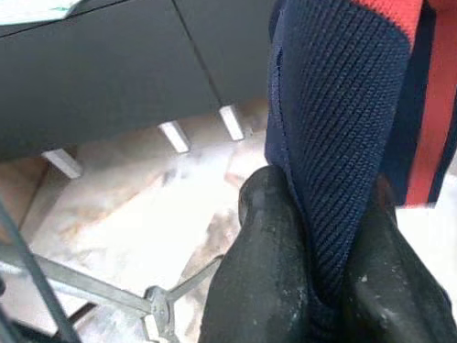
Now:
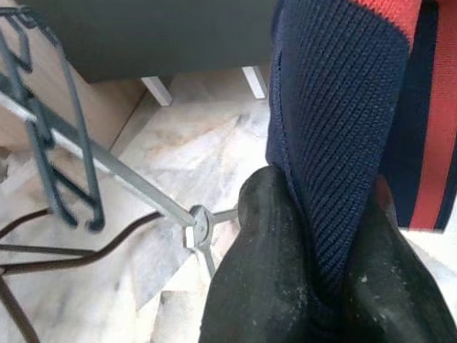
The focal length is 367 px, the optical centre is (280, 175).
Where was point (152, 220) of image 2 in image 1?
[86, 313]
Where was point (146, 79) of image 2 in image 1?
[49, 153]
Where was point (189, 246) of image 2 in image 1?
[152, 337]
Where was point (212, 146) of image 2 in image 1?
[140, 212]
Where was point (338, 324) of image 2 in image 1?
on the gripper
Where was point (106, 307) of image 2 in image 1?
out of view
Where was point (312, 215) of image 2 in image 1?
on the gripper
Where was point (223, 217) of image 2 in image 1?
[180, 292]
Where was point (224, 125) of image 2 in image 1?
[151, 186]
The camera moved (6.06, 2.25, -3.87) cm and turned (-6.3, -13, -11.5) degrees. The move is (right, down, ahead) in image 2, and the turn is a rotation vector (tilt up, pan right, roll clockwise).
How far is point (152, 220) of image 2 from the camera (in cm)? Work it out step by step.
Match in image 1: (86, 313)
Lens distortion: small
Without the rotation = (86, 313) rotated by (6.3, 13, 11.5) degrees = (169, 230)
Parallax in x = 169 - 152 = 17 px
Pixels from centre = 169 - 280 = -111 px
Depth = (focal length * move right - pixels from centre * move ahead) / parallax = (367 * 6.06 - (-111) * (-3.87)) / 17 = (2224.02 - 429.57) / 17 = 1794.45 / 17 = 105.6 cm
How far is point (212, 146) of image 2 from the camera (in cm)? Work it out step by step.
Match in image 1: (140, 212)
Lens distortion: small
Without the rotation = (140, 212) rotated by (6.3, 13, 11.5) degrees = (229, 152)
Parallax in x = 229 - 212 = 17 px
Pixels from centre = 229 - 280 = -51 px
Depth = (focal length * move right - pixels from centre * move ahead) / parallax = (367 * 6.06 - (-51) * (-3.87)) / 17 = (2224.02 - 197.37) / 17 = 2026.65 / 17 = 119.2 cm
